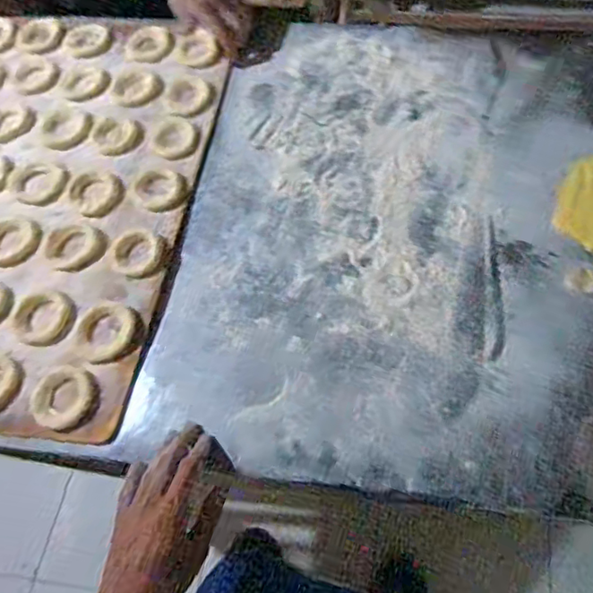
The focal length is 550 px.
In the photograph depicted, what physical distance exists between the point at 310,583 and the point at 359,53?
65.0cm

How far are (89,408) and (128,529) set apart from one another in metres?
0.147

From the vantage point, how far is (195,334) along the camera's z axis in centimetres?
65.2

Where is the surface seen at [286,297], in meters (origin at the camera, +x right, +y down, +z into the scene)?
(-0.009, -0.001, 0.655)

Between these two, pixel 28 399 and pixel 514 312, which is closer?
pixel 514 312

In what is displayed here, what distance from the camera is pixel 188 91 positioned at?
774 millimetres

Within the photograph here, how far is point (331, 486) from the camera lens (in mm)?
571

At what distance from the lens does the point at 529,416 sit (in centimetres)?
54.6

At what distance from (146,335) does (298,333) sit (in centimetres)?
17.2

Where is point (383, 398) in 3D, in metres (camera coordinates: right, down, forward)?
(0.094, 0.104, 0.592)

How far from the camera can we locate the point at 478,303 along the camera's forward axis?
0.603 meters

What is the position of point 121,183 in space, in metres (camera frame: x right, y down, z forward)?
(-0.221, -0.149, 0.734)

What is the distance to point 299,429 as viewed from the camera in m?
0.593

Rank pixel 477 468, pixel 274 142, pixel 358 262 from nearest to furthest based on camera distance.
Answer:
1. pixel 477 468
2. pixel 358 262
3. pixel 274 142

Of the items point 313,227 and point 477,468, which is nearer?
point 477,468

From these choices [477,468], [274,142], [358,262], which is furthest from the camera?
[274,142]

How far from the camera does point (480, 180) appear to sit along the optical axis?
2.146 feet

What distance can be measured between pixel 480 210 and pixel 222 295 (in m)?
0.324

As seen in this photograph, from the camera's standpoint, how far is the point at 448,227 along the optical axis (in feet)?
2.092

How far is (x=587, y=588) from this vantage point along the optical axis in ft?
1.543

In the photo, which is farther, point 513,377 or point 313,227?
point 313,227

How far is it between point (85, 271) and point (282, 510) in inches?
14.10

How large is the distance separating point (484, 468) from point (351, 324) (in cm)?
20.0
